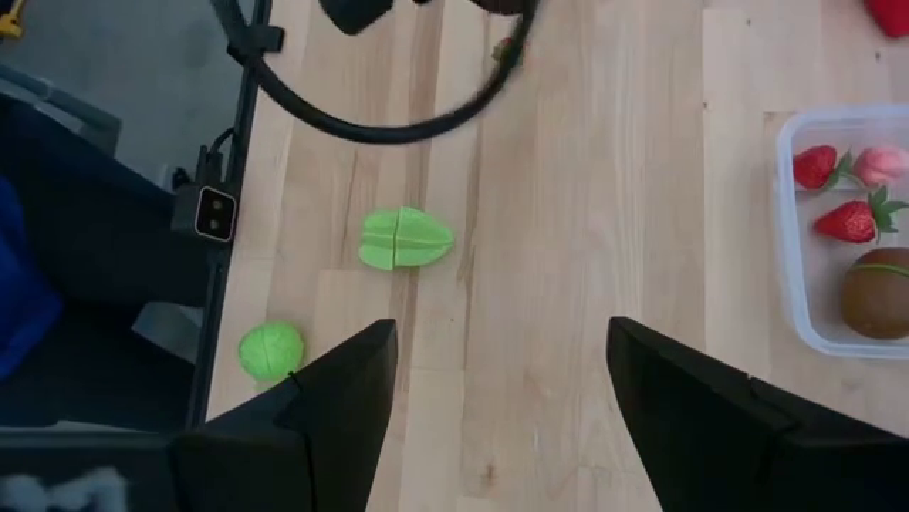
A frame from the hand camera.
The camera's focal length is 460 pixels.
The off-center distance of the tupperware at (825, 292) from the gripper centerline is 27.3 centimeters to the right.
Projected onto the approach axis, the distance from the fingertips to the tupperware at (825, 292) comes to 22.1 centimeters.
